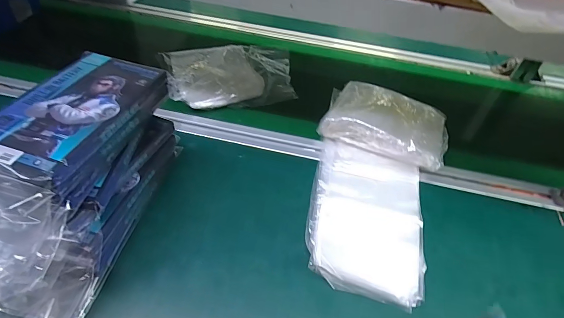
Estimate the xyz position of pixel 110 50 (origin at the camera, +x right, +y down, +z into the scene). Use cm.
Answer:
(-40.1, -25.3, 76.4)

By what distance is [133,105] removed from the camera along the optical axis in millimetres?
317

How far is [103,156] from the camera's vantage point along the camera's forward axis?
0.299 metres

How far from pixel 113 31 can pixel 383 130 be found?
67.0 centimetres

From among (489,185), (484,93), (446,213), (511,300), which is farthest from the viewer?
(484,93)

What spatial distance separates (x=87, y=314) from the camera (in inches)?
11.85

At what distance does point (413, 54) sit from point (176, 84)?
516 mm

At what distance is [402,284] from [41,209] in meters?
0.341

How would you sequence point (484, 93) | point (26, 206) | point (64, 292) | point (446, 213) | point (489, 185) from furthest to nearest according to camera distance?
point (484, 93)
point (489, 185)
point (446, 213)
point (64, 292)
point (26, 206)

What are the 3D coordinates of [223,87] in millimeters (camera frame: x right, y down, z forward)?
(-90, -111, 506)

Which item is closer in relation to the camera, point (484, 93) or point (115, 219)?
point (115, 219)

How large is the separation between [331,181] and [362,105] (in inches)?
5.52

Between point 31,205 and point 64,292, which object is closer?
point 31,205

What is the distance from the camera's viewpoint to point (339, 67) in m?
0.664

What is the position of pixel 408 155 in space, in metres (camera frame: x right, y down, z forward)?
(0.174, -0.005, 0.450)

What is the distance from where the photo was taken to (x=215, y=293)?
1.095 ft

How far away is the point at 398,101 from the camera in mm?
519

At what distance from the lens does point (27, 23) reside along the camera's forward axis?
63.6 cm

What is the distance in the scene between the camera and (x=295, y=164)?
46.4 centimetres

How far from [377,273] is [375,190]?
0.115 meters

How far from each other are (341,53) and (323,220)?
0.415 meters

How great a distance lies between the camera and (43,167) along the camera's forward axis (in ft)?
0.814

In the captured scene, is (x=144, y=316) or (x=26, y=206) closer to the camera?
(x=26, y=206)
